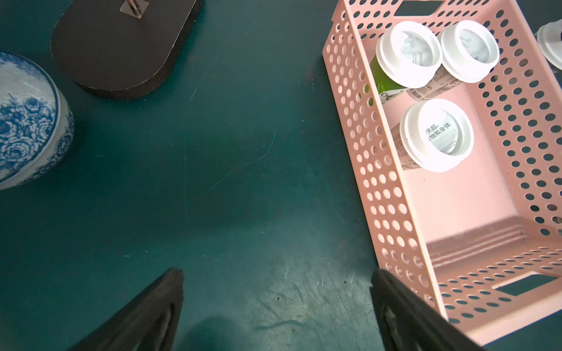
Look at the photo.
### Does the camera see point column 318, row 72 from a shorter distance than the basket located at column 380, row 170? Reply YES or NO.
NO.

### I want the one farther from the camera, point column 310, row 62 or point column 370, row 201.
It's point column 310, row 62.

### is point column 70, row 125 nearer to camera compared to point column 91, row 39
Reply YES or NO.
YES.

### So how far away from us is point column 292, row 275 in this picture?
Close to 0.215m.

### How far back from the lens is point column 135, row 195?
Around 0.206m.

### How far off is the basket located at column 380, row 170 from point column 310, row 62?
About 0.174m apart.

